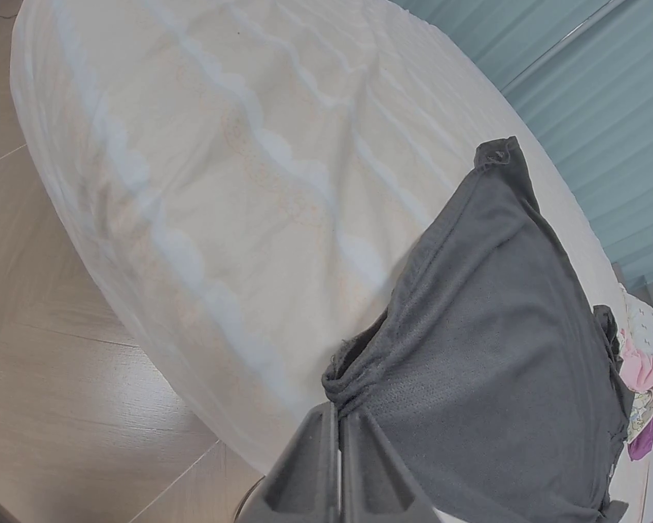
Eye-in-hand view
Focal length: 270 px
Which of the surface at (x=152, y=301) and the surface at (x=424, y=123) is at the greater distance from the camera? The surface at (x=424, y=123).
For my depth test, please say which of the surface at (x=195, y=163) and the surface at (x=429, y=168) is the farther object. The surface at (x=429, y=168).
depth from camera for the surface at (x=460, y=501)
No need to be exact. About 112 mm.
